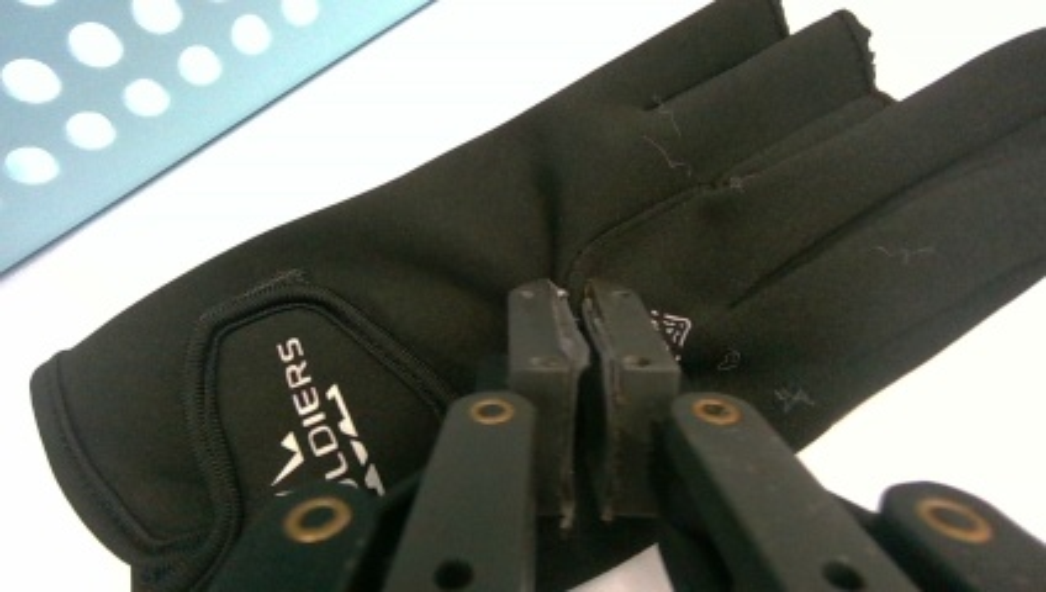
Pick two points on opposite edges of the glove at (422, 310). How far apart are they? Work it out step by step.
Real span ≈ 18.5 cm
Endpoints: (68, 495), (869, 78)
Apparent span = √((869 - 68)² + (495 - 78)²) = 903 px
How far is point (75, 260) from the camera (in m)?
0.14
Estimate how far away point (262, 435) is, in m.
0.10
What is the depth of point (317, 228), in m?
0.11
